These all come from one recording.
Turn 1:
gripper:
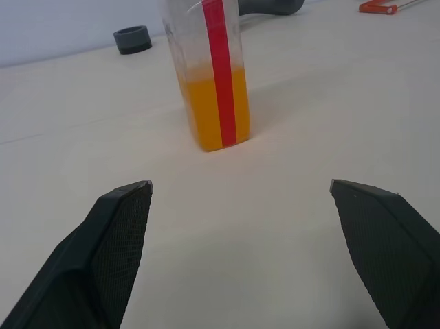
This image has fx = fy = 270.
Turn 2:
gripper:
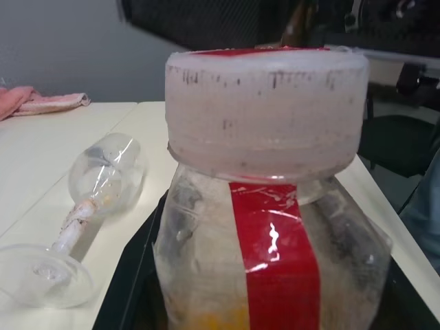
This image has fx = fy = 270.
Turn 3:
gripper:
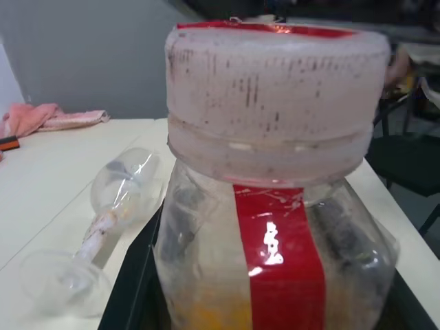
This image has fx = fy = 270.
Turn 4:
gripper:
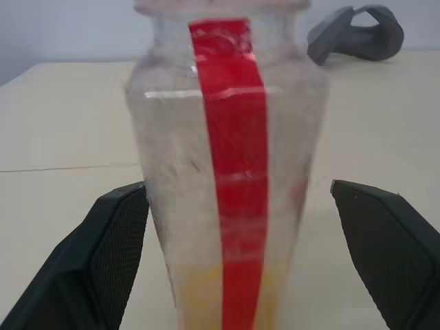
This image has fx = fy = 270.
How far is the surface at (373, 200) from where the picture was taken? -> 7.6 cm.
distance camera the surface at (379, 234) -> 7.3 cm.
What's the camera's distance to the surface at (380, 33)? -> 47.4 cm.
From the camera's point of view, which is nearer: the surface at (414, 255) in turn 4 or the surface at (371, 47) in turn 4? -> The surface at (414, 255) in turn 4.
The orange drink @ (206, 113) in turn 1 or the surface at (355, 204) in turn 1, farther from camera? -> The orange drink @ (206, 113) in turn 1.
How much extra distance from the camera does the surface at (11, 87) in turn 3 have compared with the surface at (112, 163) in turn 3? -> 44.4 cm.
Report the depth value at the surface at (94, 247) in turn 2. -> 25.1 cm.
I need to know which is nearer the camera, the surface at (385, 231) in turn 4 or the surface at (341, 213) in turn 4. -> The surface at (385, 231) in turn 4.
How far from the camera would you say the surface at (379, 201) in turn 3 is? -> 32.4 cm.
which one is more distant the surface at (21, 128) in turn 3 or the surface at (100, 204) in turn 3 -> The surface at (21, 128) in turn 3.
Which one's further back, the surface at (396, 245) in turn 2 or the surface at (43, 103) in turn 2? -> The surface at (43, 103) in turn 2.
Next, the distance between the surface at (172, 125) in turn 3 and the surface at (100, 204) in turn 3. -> 26.2 cm.
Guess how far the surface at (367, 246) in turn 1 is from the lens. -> 7.8 cm.
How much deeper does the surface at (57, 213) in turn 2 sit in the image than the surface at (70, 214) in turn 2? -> 4.3 cm.
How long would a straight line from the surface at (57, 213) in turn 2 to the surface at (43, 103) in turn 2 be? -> 43.1 cm.
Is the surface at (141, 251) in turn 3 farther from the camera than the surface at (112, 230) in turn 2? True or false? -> False.
